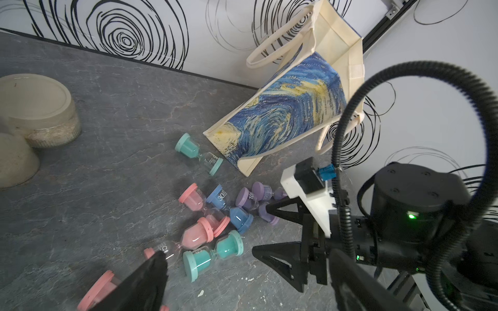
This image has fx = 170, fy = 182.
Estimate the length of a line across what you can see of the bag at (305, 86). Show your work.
Actual span ≈ 44.7 cm
Edges: (227, 159), (360, 36)
Span in pixels = sqrt((360 - 227)^2 + (159 - 36)^2) = 181 px
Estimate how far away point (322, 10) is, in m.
0.453
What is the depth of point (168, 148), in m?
0.388
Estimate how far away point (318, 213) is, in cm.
21.8
